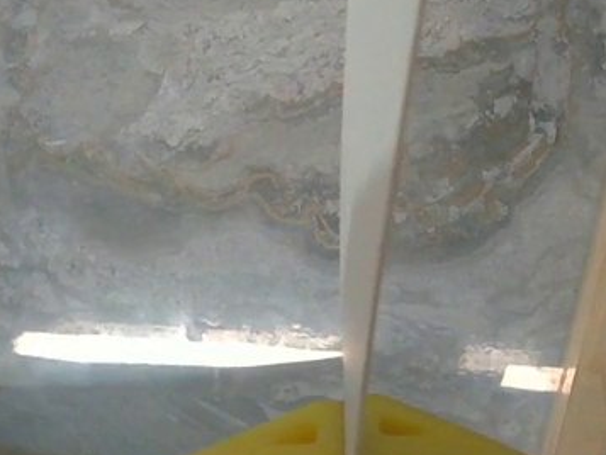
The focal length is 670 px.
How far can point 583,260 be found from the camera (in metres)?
0.24

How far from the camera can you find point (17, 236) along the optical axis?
29.4cm

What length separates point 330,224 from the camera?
256 millimetres

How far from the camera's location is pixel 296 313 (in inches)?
10.76

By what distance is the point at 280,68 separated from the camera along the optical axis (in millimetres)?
240

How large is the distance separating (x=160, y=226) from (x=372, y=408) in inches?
7.91

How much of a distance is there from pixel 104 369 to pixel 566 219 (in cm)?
20.8

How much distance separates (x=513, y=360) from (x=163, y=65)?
0.18 m

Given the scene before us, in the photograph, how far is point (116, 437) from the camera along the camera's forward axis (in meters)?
0.32

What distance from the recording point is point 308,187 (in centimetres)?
25.3

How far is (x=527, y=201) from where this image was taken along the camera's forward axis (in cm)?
23.4

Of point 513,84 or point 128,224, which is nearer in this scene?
point 513,84

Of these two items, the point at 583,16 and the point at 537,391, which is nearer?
the point at 583,16

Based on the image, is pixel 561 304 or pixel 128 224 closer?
pixel 561 304

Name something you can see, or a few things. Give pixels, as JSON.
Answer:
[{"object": "white mat", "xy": [381, 26]}]

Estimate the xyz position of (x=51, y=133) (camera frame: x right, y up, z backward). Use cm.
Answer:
(-10.2, 3.9, -27.3)

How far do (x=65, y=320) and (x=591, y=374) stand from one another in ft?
0.72

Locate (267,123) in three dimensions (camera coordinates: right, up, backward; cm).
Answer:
(-1.3, 3.9, -24.8)
